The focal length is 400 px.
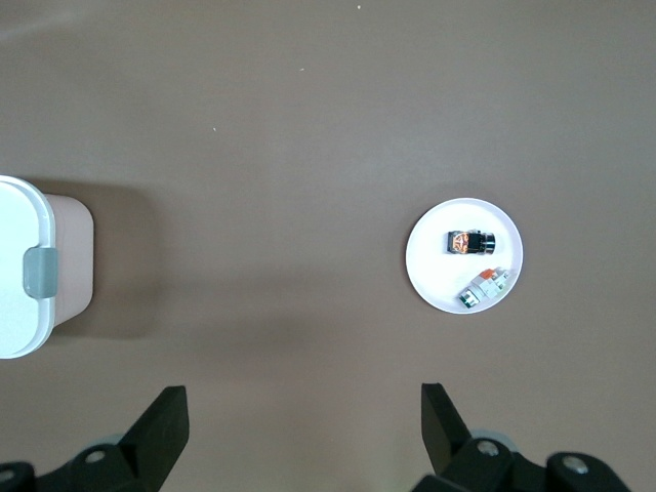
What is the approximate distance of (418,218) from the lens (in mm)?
642

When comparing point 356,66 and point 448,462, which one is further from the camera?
point 356,66

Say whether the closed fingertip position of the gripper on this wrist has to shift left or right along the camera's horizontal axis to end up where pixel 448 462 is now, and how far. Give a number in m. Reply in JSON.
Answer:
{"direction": "right", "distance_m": 0.044}

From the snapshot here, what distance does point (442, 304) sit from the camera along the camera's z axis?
0.640 m

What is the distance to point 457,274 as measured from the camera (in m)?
0.643

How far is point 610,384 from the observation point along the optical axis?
2.171 feet

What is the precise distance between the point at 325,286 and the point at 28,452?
59.4 cm

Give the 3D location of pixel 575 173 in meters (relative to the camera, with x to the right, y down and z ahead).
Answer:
(0.393, -0.119, 0.631)

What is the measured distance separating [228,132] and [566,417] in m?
0.737

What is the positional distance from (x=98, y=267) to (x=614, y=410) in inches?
35.38

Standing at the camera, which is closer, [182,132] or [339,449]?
[182,132]

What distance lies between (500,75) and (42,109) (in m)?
0.731

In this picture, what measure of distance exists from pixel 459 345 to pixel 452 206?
0.232 m

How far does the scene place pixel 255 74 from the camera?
0.622 metres

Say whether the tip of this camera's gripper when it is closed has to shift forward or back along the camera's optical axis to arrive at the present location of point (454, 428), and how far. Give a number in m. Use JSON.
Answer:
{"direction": "back", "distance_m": 0.049}

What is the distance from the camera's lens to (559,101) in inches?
24.45

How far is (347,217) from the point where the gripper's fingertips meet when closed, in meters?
0.491

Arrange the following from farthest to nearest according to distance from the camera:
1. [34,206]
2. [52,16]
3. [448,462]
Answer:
[52,16], [34,206], [448,462]

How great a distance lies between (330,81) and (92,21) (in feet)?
1.265

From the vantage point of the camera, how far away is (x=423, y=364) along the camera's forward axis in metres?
0.662

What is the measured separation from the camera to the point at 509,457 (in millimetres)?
101

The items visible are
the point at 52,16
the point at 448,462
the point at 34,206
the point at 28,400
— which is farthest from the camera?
the point at 28,400

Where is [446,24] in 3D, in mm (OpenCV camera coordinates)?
(181, -348, 612)

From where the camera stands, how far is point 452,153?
631mm

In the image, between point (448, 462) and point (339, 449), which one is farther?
point (339, 449)

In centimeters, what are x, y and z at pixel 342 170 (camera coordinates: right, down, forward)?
(2.0, -12.3, 63.5)

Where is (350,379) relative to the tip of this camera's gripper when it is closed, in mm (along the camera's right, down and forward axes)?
(44, 162, 502)
